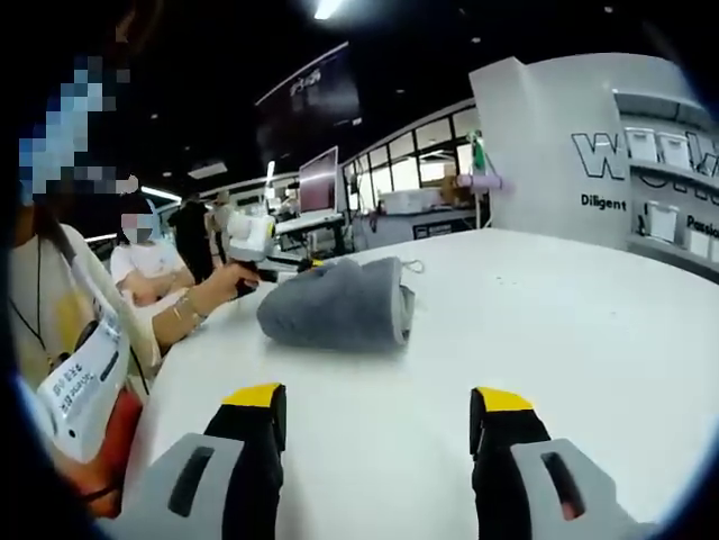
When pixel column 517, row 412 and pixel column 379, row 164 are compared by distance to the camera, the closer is pixel column 517, row 412.
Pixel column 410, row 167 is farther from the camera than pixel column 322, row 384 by 429.8 cm.
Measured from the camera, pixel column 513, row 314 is 28.6 cm away.
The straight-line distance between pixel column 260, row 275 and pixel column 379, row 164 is 572.5 cm.
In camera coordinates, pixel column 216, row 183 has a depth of 476.0 cm.
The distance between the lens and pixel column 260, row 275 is 36.4 cm.
